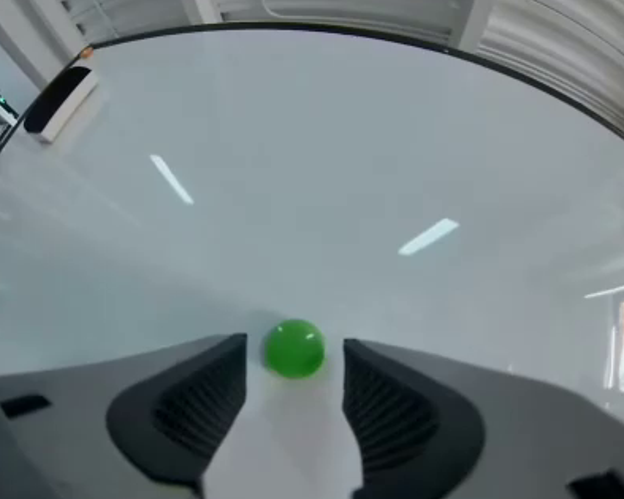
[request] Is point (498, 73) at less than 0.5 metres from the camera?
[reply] yes
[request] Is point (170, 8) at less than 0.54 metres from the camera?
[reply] no
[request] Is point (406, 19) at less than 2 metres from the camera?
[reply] yes
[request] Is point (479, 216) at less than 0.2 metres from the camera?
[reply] yes
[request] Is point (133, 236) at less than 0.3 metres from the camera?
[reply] yes
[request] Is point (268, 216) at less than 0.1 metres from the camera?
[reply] no
